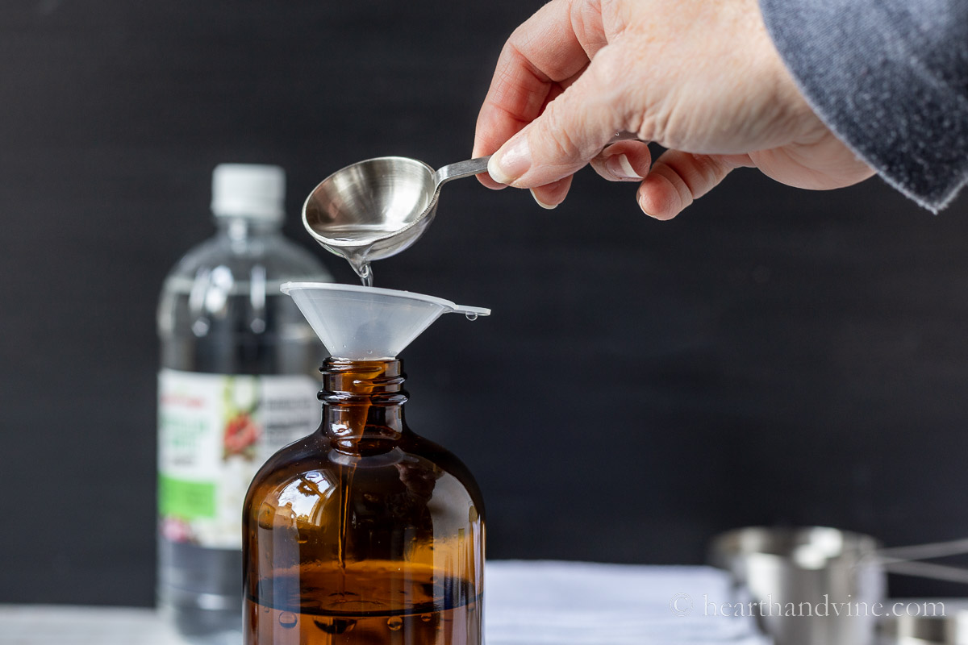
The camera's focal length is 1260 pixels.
<question>What's the depth of the funnel rim at 389,293 in this frame? In centimeters, please. Format: JSON</question>
<answer>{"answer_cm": 38.0}</answer>
<question>Does the gap between the lens and the white bottle cap exceed 40 centimetres? Format: JSON</question>
<answer>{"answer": true}</answer>
<question>What's the z-distance of the white plastic funnel from the camera? In centimeters, please. Format: JSON</question>
<answer>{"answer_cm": 38.9}</answer>
<question>How far from the camera would you say pixel 476,22 is? In centimeters, please. Format: JSON</question>
<answer>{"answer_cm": 64.1}</answer>
<question>I want to know how far the funnel rim at 389,293 is from the white bottle cap at 248,192. In centimeters, please. Format: JSON</question>
<answer>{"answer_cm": 23.6}</answer>
<question>Quick one: depth of pixel 566,320? In centimeters, please. Format: JSON</question>
<answer>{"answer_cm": 65.5}</answer>
